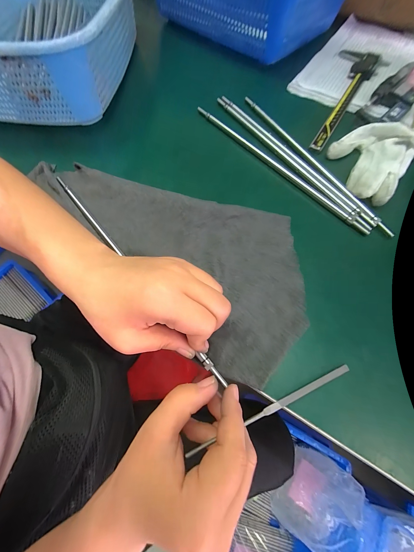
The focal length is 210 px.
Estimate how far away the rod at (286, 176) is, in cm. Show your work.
Endpoints: (198, 111), (369, 233)
True size: about 26.2 cm
Apparent size = sqrt((369 - 198)^2 + (233 - 111)^2) = 210 px
Distance = focal length * true size / apparent size = 210 * 26.2 / 210 = 26.2 cm
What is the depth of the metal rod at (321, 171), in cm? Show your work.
Endpoints: (244, 99), (393, 237)
True size: about 25.7 cm
Apparent size = sqrt((393 - 244)^2 + (237 - 99)^2) = 203 px
Distance = focal length * true size / apparent size = 210 * 25.7 / 203 = 26.6 cm
